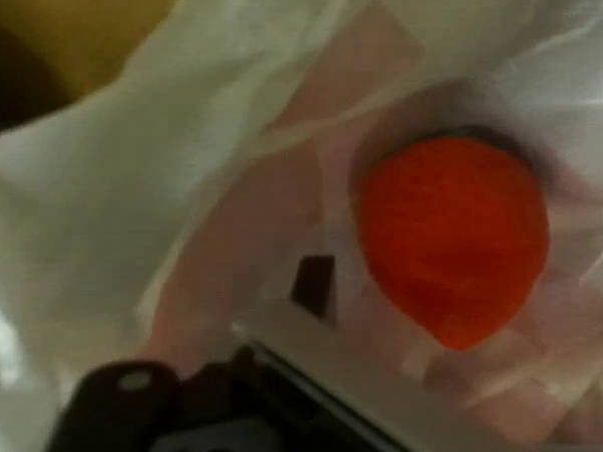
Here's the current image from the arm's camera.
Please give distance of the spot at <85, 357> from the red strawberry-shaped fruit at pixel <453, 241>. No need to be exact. about 8 cm
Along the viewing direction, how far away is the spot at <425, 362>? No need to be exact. about 22 cm
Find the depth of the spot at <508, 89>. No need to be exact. about 17 cm
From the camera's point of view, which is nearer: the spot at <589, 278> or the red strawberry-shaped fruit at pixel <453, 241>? the red strawberry-shaped fruit at pixel <453, 241>
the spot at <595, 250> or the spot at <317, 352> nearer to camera the spot at <317, 352>
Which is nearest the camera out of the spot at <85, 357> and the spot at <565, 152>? the spot at <85, 357>
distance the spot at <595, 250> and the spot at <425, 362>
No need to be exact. about 6 cm
